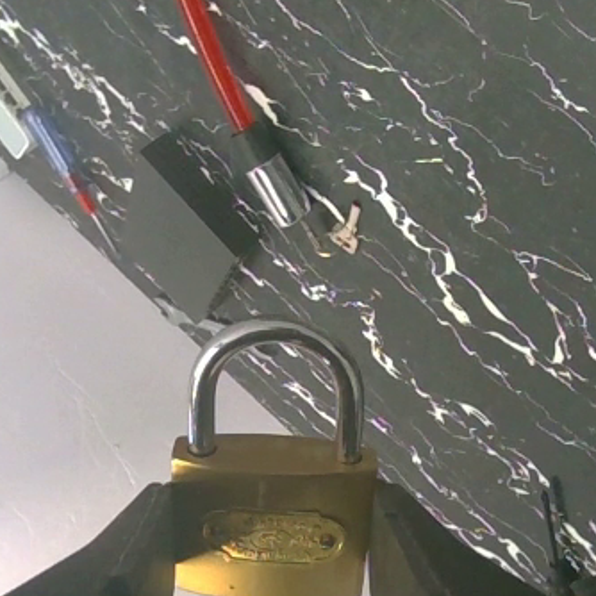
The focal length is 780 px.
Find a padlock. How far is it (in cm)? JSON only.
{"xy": [273, 493], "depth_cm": 13.8}
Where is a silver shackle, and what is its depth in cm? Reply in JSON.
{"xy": [247, 332], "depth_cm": 13.8}
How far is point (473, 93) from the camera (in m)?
0.327
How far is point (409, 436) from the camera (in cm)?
59.0
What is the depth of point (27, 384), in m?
0.817
